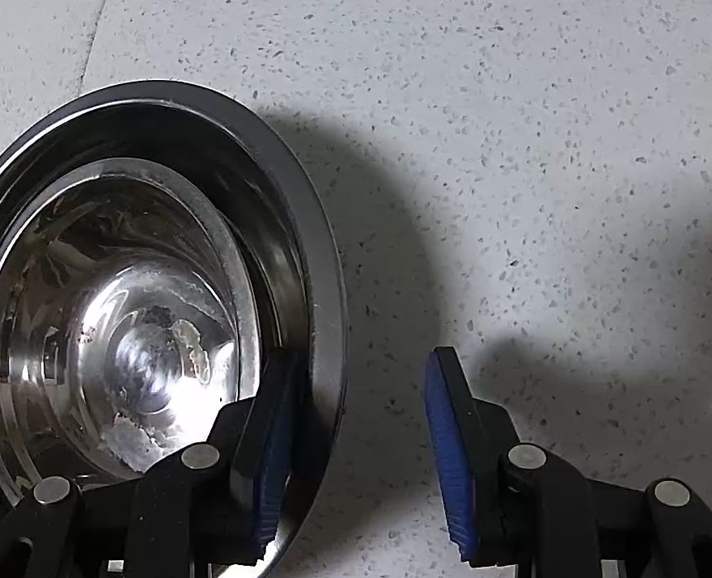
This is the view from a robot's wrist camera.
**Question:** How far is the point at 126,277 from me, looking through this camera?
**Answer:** About 17.0 cm.

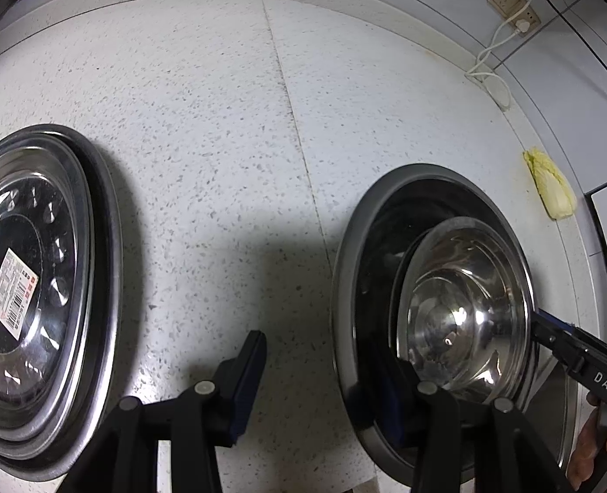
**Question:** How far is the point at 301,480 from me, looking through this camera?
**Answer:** About 10.1 cm.

